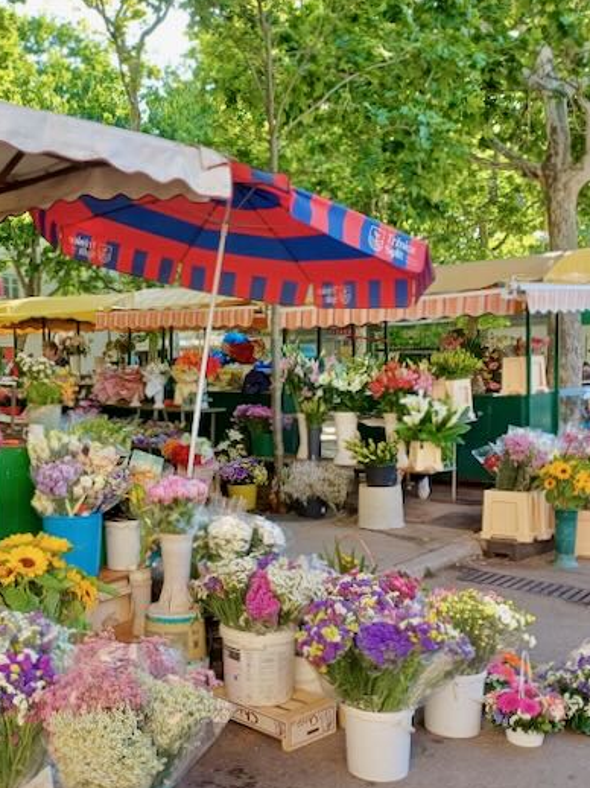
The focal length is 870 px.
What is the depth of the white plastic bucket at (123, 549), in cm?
456.6
